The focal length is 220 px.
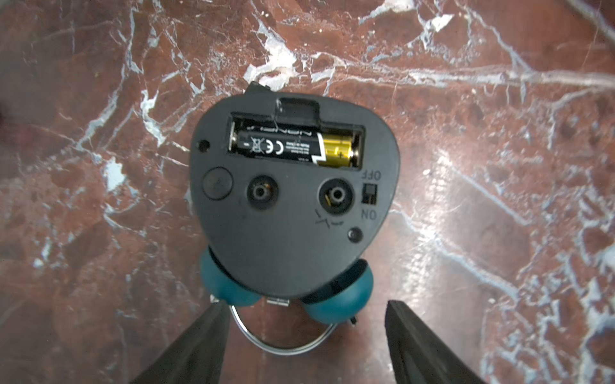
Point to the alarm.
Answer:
(292,186)

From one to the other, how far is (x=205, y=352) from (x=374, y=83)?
16.4 cm

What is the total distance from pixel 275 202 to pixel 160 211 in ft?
0.34

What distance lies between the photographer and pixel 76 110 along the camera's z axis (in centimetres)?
15.6

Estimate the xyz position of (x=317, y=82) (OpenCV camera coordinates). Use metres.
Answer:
(0.008, -0.071, 0.150)

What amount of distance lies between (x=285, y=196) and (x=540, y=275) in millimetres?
156

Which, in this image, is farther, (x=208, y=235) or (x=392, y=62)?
(x=392, y=62)

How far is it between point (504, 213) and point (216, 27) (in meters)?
0.23

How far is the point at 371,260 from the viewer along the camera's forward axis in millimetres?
131

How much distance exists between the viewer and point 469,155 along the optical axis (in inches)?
5.38

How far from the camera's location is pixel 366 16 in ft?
0.51

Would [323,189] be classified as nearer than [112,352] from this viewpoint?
Yes

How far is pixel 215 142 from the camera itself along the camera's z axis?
0.09 meters

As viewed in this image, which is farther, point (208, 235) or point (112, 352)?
point (112, 352)

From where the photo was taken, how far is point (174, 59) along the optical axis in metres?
0.16

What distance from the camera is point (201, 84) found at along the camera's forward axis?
0.15 meters

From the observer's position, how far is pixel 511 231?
0.13 meters

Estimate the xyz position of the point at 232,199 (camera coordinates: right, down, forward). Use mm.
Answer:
(-28, 3, 82)
